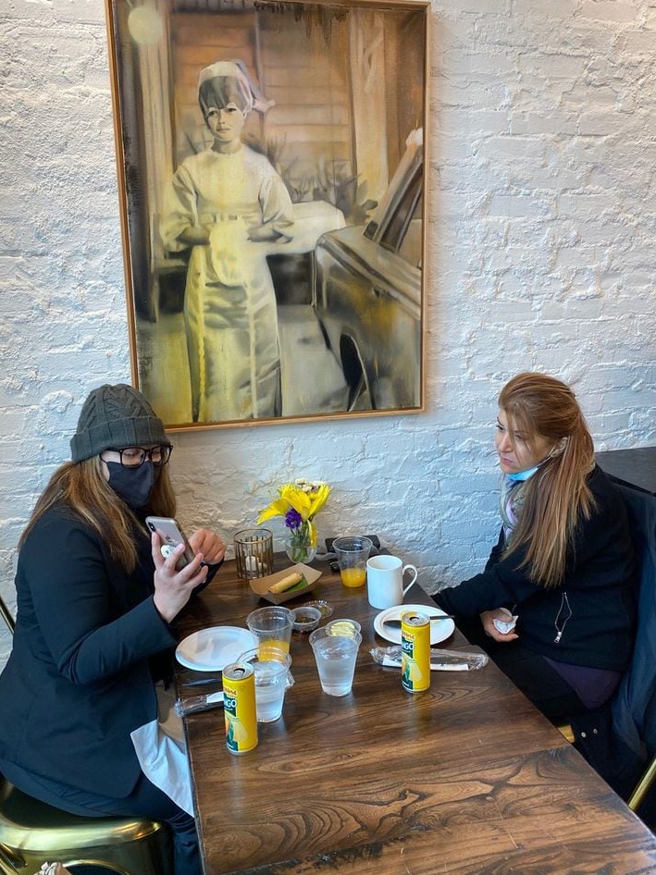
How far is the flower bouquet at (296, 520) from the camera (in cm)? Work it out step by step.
Edges: (296, 481), (295, 563)
Actual size ≈ 22.3 cm
Size in pixels = √((296 − 295)² + (563 − 481)²) = 82 px
Focal length ≈ 690 px
Depth = focal length × actual size / size in pixels = 690 × 22.3 / 82 = 187.6 cm
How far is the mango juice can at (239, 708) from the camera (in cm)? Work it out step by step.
Edges: (237, 663), (242, 754)
Actual size ≈ 14.8 cm
Size in pixels = √((242 − 237)² + (754 − 663)²) = 91 px
Depth = focal length × actual size / size in pixels = 690 × 14.8 / 91 = 112.2 cm
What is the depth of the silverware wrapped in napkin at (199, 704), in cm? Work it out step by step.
Edges: (175, 710), (223, 699)
Actual size ≈ 9.0 cm
Size in pixels = √((223 − 175)² + (710 − 699)²) = 49 px
Depth = focal length × actual size / size in pixels = 690 × 9.0 / 49 = 126.7 cm
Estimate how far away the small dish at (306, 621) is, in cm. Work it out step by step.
Edges: (292, 616), (322, 616)
Actual size ≈ 6.6 cm
Size in pixels = 322 − 292 = 30 px
Depth = focal length × actual size / size in pixels = 690 × 6.6 / 30 = 151.8 cm
